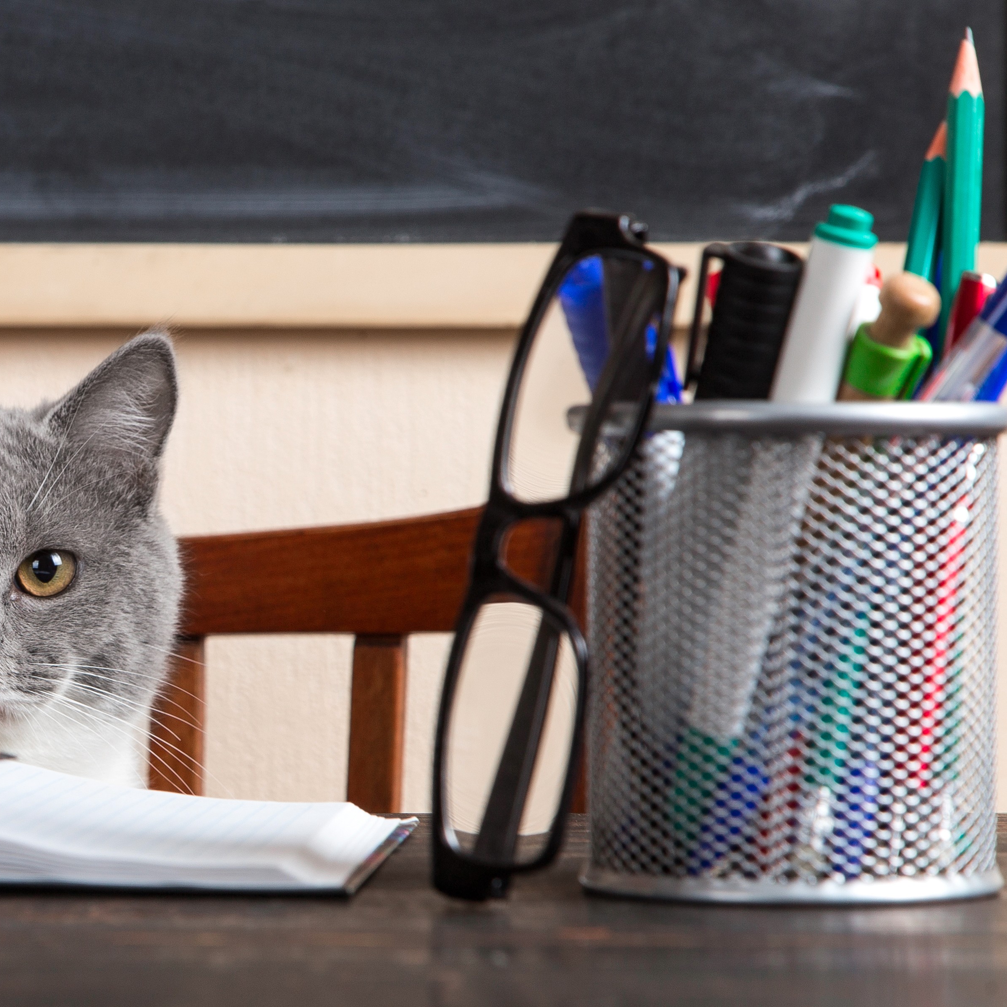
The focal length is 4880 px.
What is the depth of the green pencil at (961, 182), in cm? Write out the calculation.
Edge pixels: (963, 40), (947, 335)
Physical span across the line of sight ≈ 6.5 cm
Span in pixels = √((963 − 947)² + (335 − 40)²) = 295 px
Depth = focal length × physical span ÷ span in pixels = 4880 × 6.5 ÷ 295 = 107.5 cm
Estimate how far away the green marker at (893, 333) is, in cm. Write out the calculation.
Edge pixels: (909, 272), (878, 400)
Physical span across the line of sight ≈ 2.9 cm
Span in pixels = √((909 − 878)² + (400 − 272)²) = 132 px
Depth = focal length × physical span ÷ span in pixels = 4880 × 2.9 ÷ 132 = 107.2 cm
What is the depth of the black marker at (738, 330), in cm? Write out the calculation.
Edge pixels: (756, 241), (732, 399)
Physical span across the line of sight ≈ 3.5 cm
Span in pixels = √((756 − 732)² + (399 − 241)²) = 160 px
Depth = focal length × physical span ÷ span in pixels = 4880 × 3.5 ÷ 160 = 106.8 cm
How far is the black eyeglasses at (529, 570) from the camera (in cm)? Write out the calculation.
Edge pixels: (628, 215), (468, 899)
Physical span across the line of sight ≈ 15.6 cm
Span in pixels = √((628 − 468)² + (899 − 215)²) = 702 px
Depth = focal length × physical span ÷ span in pixels = 4880 × 15.6 ÷ 702 = 108.4 cm
